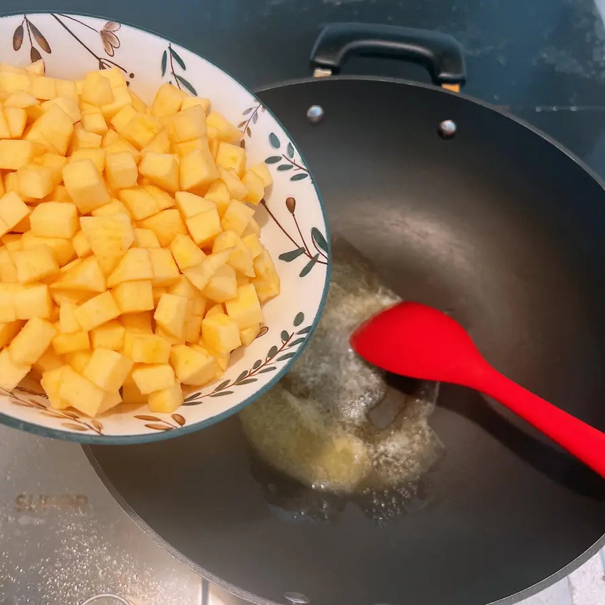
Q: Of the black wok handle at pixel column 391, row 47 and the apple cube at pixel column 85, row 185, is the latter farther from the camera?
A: No
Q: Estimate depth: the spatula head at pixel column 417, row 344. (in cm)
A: Roughly 44.1 cm
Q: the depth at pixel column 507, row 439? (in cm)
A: Roughly 44.9 cm
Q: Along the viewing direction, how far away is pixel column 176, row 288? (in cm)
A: Roughly 34.4 cm
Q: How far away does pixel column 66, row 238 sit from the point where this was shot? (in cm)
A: Roughly 33.6 cm
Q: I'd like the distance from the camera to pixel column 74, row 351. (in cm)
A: Roughly 33.1 cm
